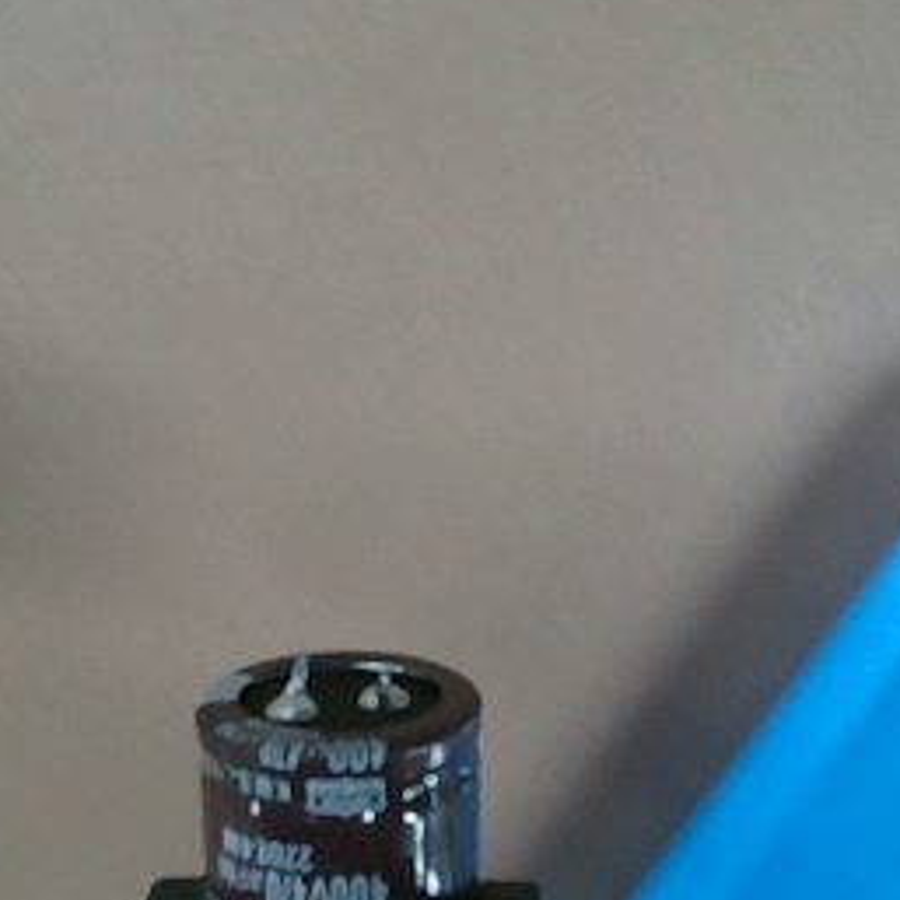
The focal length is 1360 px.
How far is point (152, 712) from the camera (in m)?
0.288
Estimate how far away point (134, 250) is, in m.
0.266
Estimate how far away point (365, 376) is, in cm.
27.4
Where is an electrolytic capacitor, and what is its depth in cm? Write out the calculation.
Pixel: (334, 887)
Opposite edges: (208, 898), (471, 898)
Span in the image = 471 − 208 = 263 px
Physical span ≈ 2.8 cm
Distance from the camera = focal length × physical span / span in the image = 1360 × 2.8 / 263 = 14.5 cm
